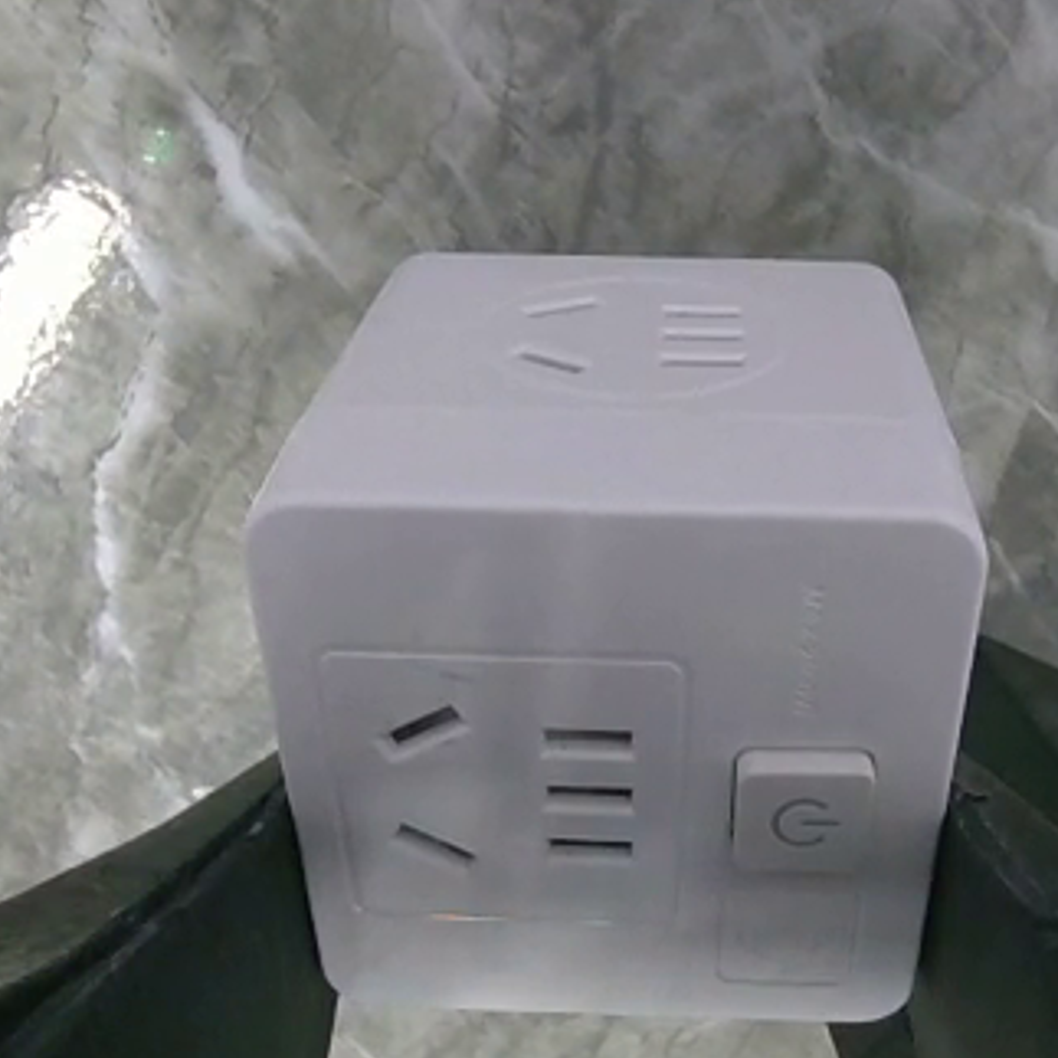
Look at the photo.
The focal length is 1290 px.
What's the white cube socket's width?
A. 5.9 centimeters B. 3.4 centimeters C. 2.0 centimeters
A

